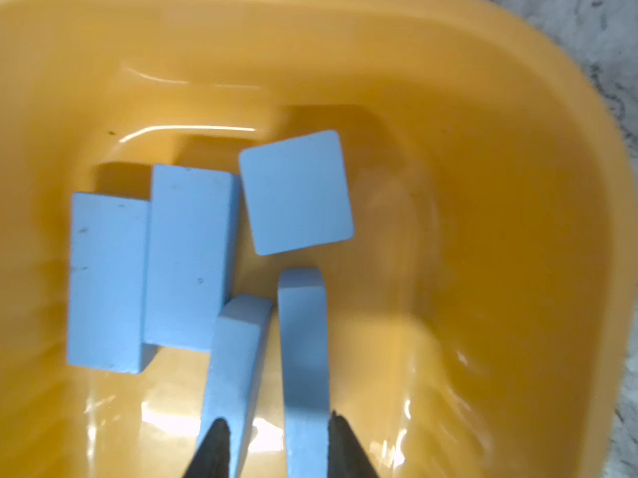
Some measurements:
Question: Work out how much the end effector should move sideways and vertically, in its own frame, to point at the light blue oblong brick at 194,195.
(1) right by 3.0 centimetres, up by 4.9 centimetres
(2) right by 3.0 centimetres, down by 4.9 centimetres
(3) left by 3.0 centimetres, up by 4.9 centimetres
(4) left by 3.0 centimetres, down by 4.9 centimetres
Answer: (3) left by 3.0 centimetres, up by 4.9 centimetres

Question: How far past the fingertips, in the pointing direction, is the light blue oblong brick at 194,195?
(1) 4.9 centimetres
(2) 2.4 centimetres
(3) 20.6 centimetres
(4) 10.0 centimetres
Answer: (1) 4.9 centimetres

